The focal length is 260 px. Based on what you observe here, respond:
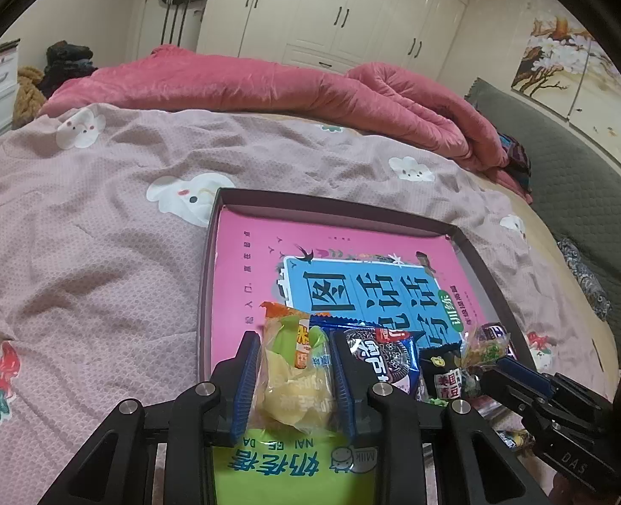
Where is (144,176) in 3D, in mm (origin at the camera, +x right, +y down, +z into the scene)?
(-173, -84, 228)

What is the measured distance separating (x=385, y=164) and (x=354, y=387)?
40.7 centimetres

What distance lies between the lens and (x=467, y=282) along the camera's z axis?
27.7 cm

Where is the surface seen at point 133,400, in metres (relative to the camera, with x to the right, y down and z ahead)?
(-0.057, 0.047, 0.060)

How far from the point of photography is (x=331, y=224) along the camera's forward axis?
0.271 m

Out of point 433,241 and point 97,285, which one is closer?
point 97,285

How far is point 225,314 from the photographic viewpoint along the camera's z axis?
6.56 inches

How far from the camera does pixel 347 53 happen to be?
193.9cm

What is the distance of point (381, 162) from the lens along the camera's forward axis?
408mm

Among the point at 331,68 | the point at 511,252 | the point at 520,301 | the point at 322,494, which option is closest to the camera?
the point at 322,494

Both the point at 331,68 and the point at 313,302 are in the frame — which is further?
the point at 331,68

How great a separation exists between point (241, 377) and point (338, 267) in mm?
163

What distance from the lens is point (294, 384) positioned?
0.304 feet

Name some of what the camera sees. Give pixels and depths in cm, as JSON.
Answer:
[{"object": "dark shallow tray", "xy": [423, 223], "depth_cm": 30.2}, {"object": "black pack", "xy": [444, 370], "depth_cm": 14.6}, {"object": "yellow snack packet", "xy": [292, 383], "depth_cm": 9.4}, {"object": "pink duvet", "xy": [260, 83], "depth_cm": 49.9}, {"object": "green packet", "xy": [288, 482], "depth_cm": 6.2}, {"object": "blue Oreo pack", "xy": [383, 358], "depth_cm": 11.9}]

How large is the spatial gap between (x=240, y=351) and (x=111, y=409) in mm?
94

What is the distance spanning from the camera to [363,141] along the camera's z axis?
1.486 feet

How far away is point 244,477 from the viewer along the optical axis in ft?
0.209
